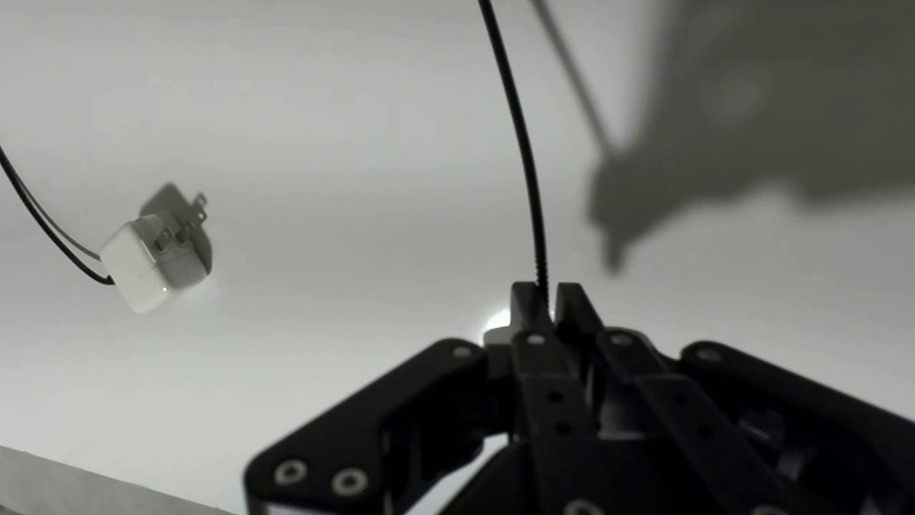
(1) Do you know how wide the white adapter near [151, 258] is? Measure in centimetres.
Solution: 5.0
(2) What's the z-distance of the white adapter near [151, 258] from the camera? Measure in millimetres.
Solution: 278
